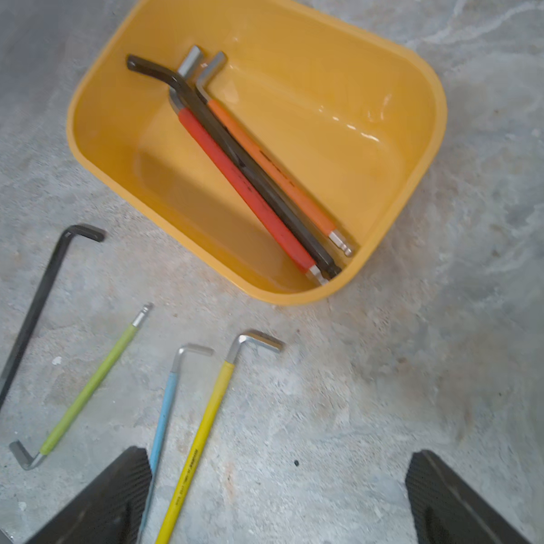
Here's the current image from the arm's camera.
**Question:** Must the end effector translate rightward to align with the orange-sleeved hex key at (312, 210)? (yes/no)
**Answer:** Yes.

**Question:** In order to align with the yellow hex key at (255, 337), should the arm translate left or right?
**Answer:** My answer: left.

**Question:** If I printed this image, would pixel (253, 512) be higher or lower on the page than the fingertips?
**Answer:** In the image, pixel (253, 512) appears lower than the fingertips.

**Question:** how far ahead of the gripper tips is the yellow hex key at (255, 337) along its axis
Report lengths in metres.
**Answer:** 0.13 metres in the pointing direction.

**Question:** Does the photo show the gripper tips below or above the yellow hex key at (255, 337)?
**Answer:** The gripper tips appear below the yellow hex key at (255, 337) in the photo.

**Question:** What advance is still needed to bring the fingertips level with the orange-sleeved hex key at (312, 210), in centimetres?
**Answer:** 17 centimetres along the approach axis.

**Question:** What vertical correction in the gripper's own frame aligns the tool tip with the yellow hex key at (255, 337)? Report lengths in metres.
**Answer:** In gripper coordinates, the vertical correction needed to align with the yellow hex key at (255, 337) is 0.05 metres down.

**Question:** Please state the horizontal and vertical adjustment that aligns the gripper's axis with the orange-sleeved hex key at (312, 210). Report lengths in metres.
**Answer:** Move the gripper 0.02 metres right and 0.03 metres up.

